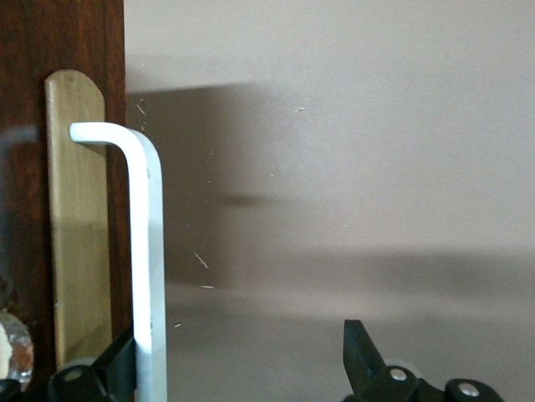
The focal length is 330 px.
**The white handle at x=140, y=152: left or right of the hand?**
I'd say left.

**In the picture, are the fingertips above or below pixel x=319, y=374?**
The fingertips appear above pixel x=319, y=374 in the picture.

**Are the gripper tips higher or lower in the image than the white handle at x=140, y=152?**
The gripper tips are lower in the image.

